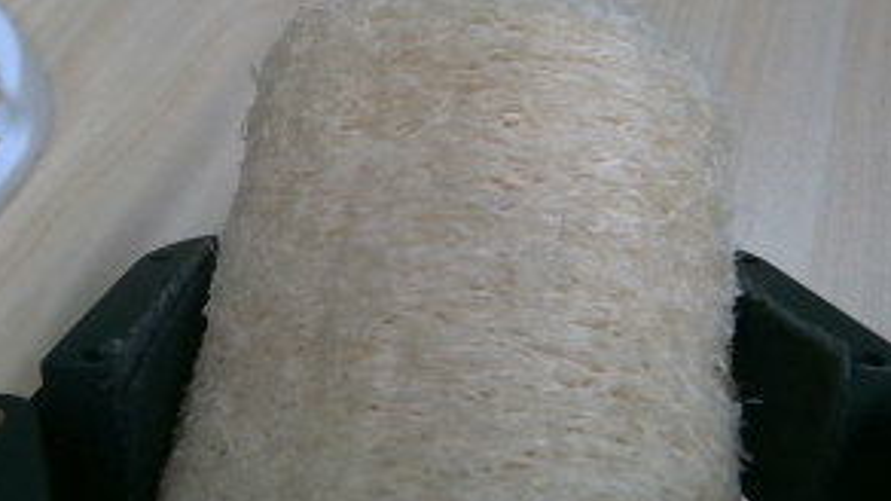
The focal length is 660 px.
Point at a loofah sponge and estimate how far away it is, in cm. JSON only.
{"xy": [459, 444], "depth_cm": 5.5}
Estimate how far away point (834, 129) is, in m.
0.164
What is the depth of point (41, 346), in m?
0.134
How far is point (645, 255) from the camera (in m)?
0.065
